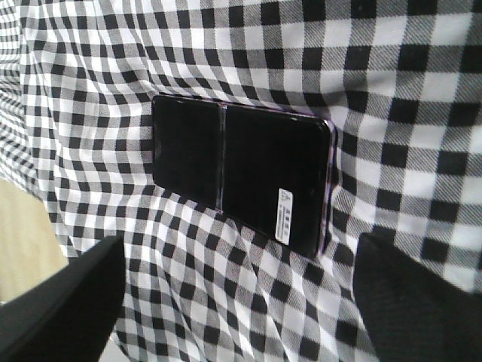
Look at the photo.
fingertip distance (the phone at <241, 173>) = 11.3 centimetres
